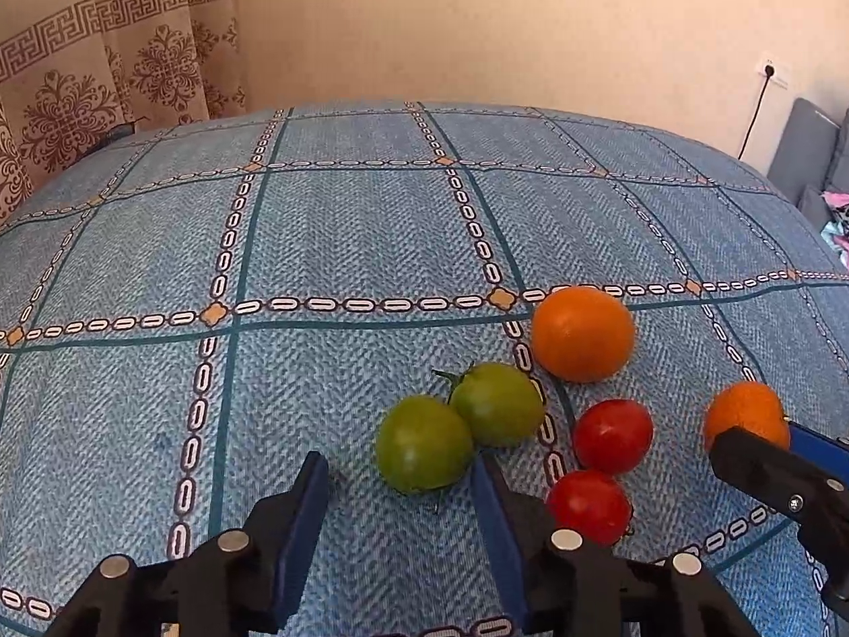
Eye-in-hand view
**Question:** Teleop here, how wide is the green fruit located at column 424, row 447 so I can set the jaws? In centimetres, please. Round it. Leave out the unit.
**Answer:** 3

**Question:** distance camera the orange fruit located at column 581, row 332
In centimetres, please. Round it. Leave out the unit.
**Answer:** 14

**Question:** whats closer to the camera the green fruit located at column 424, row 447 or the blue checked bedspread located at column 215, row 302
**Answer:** green fruit

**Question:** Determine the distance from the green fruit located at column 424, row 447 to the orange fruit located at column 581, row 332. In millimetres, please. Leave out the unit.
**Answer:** 71

